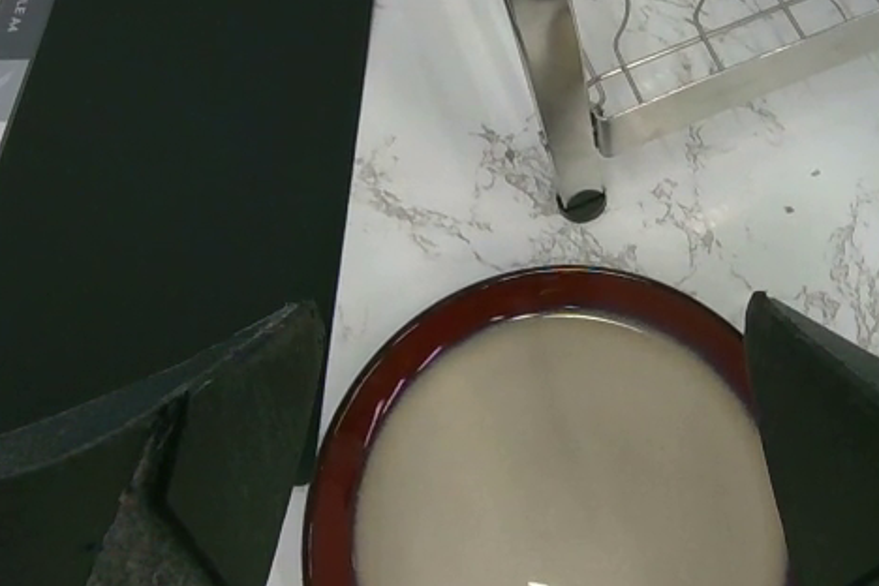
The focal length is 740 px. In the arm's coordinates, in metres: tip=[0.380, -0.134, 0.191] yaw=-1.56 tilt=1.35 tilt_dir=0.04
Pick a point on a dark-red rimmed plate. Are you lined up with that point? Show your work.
Dark-red rimmed plate: at (541, 502)
Where the gripper would land if it went straight down: (603, 460)
Error right in the picture ≈ -0.026 m
Error up in the picture ≈ -0.016 m
Picture right, in the arm's axes = (cos(yaw), sin(yaw)) = (cos(-1.56), sin(-1.56)) = (0.011, -1.000)
Picture up, in the arm's axes = (-sin(yaw), cos(yaw)) = (1.000, 0.011)
Move = error right × picture right + error up × picture up = -0.026 × (0.011, -1.000) + (-0.016) × (1.000, 0.011) = (-0.016, 0.026) m
New position = tip + move = (0.380, -0.134) + (-0.016, 0.026) = (0.364, -0.108) m
Distance to move = √((-0.016)² + 0.026²) = 0.031 m
Lined up (within 0.02 m)? 0.031 ≥ 0.02, so no
